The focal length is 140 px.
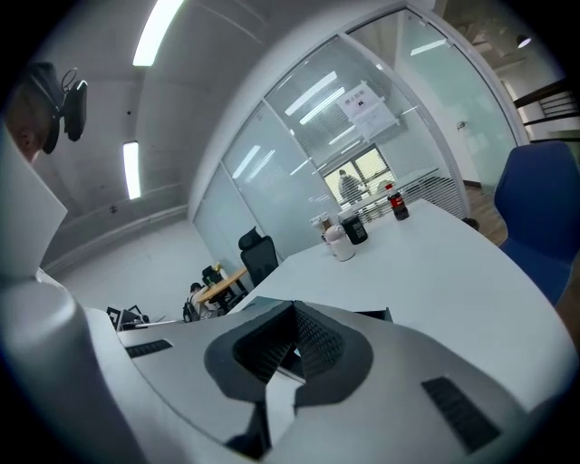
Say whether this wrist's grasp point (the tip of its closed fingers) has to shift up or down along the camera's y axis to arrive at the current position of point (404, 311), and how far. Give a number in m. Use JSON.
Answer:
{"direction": "down", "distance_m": 0.082}

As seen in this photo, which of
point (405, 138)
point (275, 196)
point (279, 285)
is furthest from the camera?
point (275, 196)

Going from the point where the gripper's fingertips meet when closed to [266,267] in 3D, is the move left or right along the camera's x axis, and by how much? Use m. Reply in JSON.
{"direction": "left", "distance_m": 0.270}

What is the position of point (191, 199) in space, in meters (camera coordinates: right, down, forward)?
(-2.396, -0.797, 2.727)

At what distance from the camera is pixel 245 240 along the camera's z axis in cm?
145.8

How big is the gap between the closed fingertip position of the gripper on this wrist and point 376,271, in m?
0.32

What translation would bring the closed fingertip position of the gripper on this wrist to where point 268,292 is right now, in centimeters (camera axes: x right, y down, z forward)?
(-11.8, 23.7, 53.5)

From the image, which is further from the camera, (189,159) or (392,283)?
(189,159)

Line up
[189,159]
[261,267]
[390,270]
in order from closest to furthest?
[390,270] → [261,267] → [189,159]

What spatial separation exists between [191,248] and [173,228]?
2.316ft

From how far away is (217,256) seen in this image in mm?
3046

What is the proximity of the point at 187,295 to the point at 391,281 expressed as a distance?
150.95 inches

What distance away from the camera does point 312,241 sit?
1590 millimetres

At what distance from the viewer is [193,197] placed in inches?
103.98

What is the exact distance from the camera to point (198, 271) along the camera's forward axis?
2955 millimetres

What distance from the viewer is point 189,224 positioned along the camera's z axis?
312.7cm

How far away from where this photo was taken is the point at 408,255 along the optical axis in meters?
0.29

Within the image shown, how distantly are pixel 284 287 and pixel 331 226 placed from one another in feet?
1.13

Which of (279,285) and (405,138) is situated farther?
(405,138)

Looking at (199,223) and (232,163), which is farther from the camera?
(199,223)

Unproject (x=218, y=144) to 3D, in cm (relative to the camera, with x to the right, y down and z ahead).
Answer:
(-116.2, -138.3, 174.4)

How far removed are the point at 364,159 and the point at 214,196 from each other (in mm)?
2378

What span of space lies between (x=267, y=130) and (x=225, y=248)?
231.5 centimetres

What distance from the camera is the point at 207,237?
9.701ft

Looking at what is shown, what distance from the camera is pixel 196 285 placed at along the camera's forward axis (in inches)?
84.78

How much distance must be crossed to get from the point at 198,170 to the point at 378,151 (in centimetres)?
289.9

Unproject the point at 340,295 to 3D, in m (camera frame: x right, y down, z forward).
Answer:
(0.123, 0.165, 0.336)
